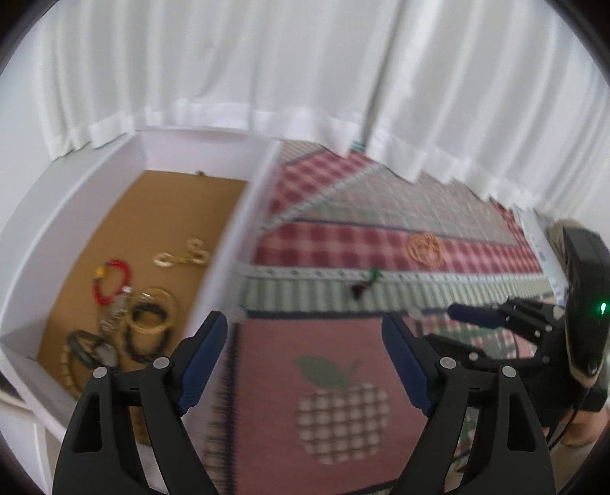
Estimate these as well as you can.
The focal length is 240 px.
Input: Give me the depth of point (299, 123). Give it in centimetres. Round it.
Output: 52 cm, roughly.
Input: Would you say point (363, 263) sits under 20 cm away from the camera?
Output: No
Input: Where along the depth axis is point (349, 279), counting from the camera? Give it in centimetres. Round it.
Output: Its depth is about 33 cm.
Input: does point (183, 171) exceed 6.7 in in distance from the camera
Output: Yes
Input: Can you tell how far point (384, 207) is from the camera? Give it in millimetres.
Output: Maybe 447 mm.
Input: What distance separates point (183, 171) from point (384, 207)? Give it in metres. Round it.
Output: Approximately 0.41 m.
